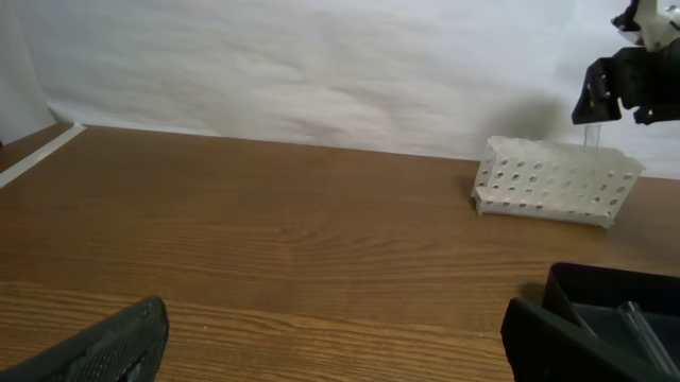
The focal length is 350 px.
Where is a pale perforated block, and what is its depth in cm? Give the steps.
Pixel: (544, 179)
Edge pixels: (553, 219), (561, 144)
Span in the image = √((561 − 553)² + (219 − 144)²) = 75 px
Physical span ≈ 10.1 cm
Depth = focal length × physical span ÷ span in the image = 350 × 10.1 ÷ 75 = 47.1 cm
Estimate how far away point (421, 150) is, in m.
0.62
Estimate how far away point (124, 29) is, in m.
0.54
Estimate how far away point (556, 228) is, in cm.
45.0
